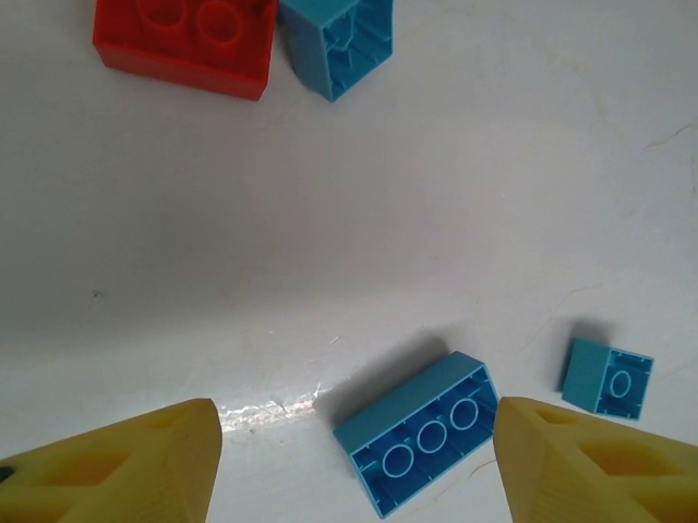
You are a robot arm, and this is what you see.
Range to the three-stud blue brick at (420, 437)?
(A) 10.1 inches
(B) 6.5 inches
(B)

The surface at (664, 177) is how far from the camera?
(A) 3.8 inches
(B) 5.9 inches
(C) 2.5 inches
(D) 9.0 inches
(D)

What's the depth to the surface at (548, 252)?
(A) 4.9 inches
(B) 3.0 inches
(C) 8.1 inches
(C)

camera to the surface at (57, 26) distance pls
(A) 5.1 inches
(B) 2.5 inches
(A)

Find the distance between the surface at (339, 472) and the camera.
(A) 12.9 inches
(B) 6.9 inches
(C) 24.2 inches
(B)

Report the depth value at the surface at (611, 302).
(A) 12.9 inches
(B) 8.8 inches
(B)

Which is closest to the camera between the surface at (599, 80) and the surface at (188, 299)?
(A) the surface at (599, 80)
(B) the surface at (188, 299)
(B)

